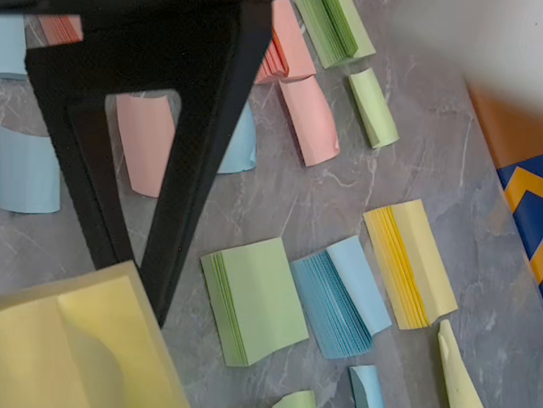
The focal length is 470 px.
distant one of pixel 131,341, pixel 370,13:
pixel 370,13
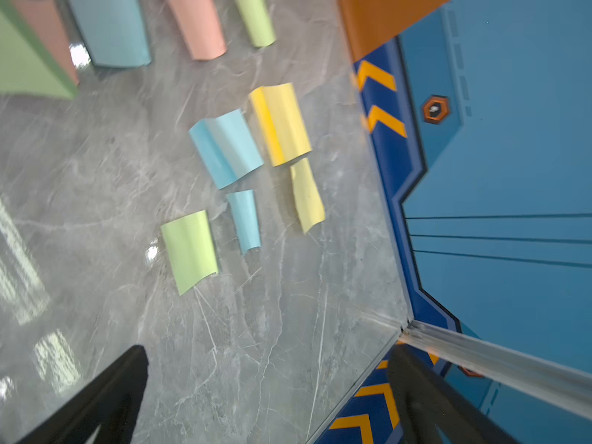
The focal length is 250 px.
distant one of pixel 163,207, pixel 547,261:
pixel 547,261
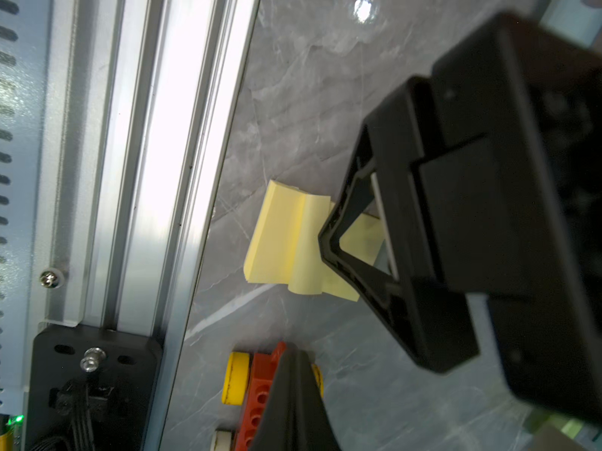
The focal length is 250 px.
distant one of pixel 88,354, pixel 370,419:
pixel 370,419
